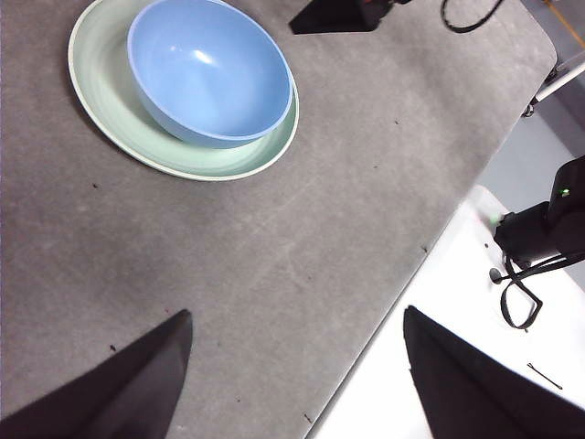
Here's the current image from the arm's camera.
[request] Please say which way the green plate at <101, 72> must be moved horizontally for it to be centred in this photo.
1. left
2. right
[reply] 2
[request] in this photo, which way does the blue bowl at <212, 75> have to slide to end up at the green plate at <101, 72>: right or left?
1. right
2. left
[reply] 2
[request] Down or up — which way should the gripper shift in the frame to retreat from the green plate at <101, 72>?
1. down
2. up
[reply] 1
